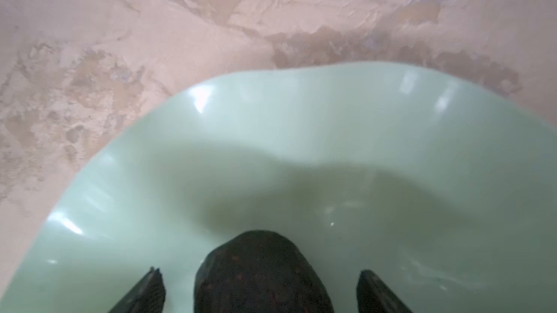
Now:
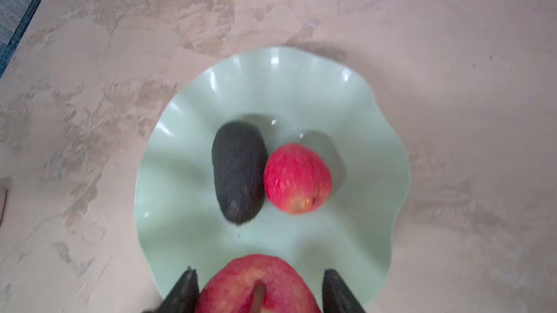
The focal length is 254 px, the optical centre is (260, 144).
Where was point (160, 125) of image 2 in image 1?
[64, 212]
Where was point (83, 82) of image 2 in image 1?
out of view
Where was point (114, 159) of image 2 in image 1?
[18, 194]
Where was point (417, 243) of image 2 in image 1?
out of view
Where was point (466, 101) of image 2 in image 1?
out of view
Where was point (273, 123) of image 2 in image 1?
[336, 219]
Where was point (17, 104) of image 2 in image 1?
out of view
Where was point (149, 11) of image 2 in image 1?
out of view
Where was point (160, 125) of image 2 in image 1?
[63, 211]
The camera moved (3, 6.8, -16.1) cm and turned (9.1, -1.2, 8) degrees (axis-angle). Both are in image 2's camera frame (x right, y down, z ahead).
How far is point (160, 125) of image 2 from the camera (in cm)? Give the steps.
Same point in image 1: (64, 212)
Lens distortion: small
Without the rotation = (64, 212) rotated by (-9.1, 1.2, -8) degrees = (74, 284)
Parallax in y = 284 - 125 = 159 px
Pixels from centre = 284 - 144 = 140 px
Depth = (focal length × move down - pixels from centre × move ahead) / parallax = (254 × 6.8 - 140 × (-16.1)) / 159 = (1727.2 - (-2254)) / 159 = 3981.2 / 159 = 25.0 cm
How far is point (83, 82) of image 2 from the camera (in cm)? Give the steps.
Same point in image 1: out of view, so can't triangulate
Depth by eye ≈ 41.3 cm
